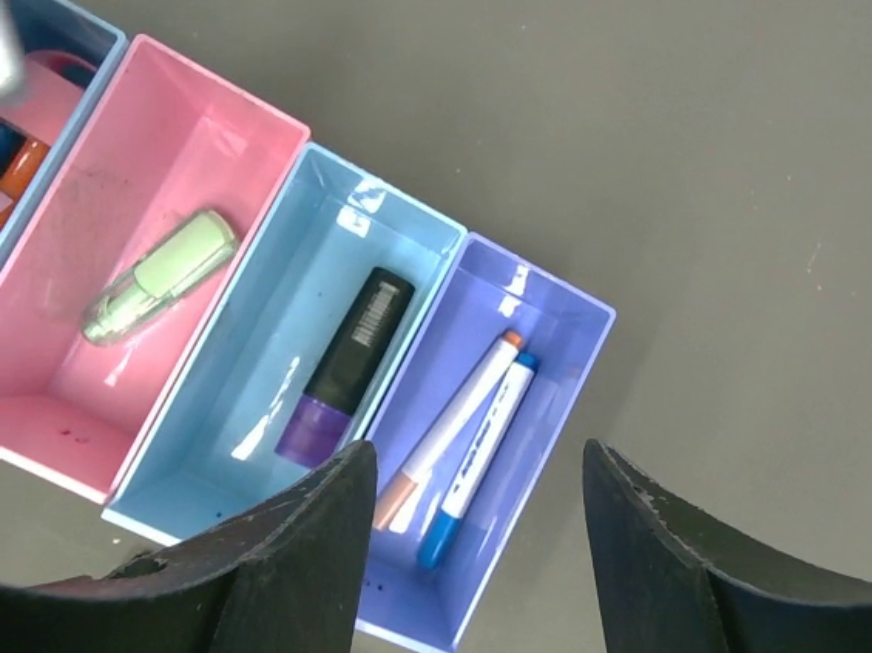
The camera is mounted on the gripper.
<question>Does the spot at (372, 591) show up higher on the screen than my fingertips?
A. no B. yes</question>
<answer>A</answer>
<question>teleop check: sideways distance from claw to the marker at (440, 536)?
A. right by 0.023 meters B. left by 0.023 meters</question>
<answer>B</answer>
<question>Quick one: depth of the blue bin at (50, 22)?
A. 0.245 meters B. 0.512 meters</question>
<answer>A</answer>
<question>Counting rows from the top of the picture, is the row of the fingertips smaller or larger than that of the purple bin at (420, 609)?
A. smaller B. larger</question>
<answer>A</answer>
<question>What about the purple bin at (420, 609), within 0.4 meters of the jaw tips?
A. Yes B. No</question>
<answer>A</answer>
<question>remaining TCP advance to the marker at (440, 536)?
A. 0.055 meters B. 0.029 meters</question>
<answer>A</answer>
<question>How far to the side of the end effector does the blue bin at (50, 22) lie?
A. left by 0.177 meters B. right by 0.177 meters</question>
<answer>A</answer>
